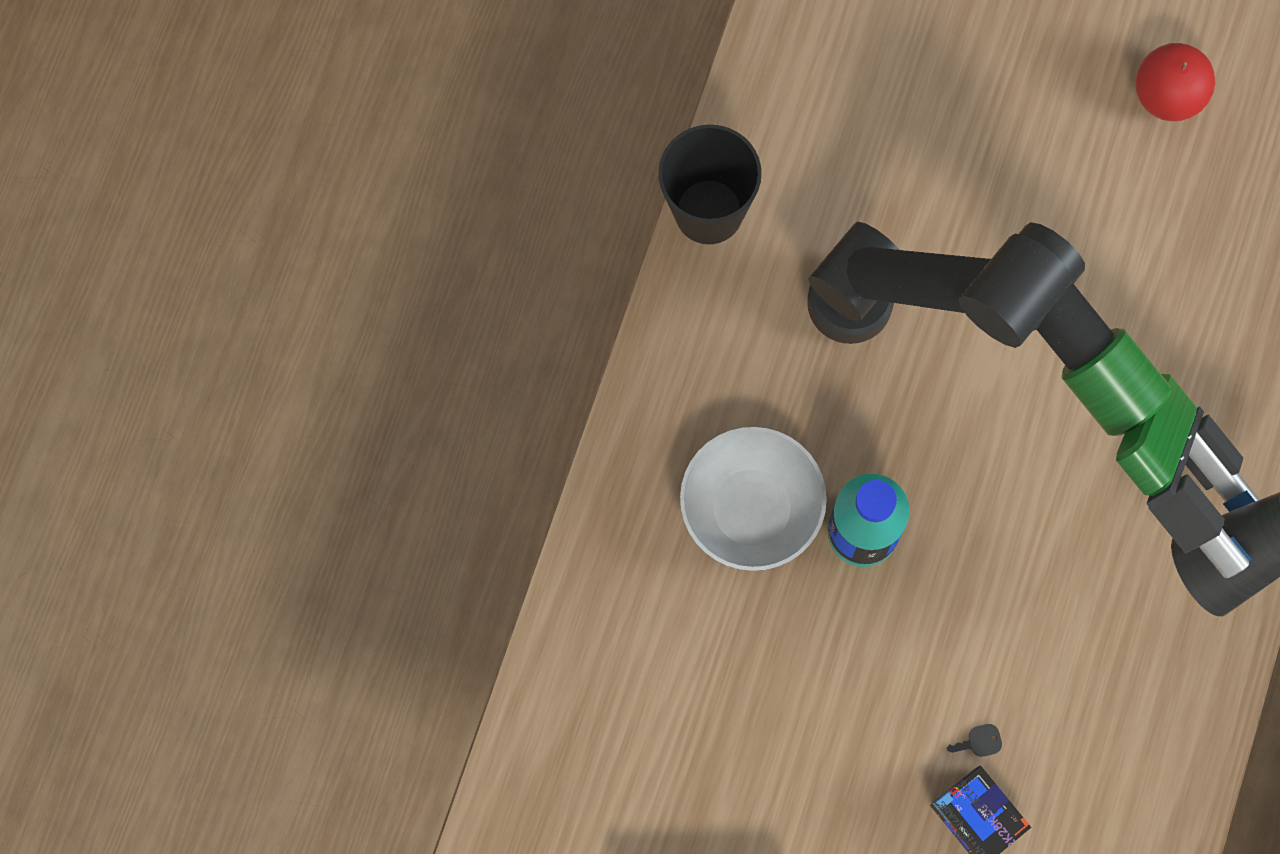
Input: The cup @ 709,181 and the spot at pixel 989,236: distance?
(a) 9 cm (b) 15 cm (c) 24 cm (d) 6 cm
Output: (c)
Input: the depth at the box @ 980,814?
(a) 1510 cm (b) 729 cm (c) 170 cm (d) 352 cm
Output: (c)
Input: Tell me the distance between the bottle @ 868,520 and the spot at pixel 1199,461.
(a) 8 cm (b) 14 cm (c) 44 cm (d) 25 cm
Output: (d)
